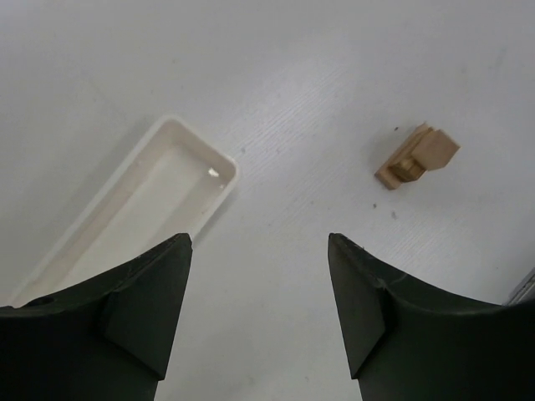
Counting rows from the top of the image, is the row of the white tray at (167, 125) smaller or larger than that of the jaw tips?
Smaller
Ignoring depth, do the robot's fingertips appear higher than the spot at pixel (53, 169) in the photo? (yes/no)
No
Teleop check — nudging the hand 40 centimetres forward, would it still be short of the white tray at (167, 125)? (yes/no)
No
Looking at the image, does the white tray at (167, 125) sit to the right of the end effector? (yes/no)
No
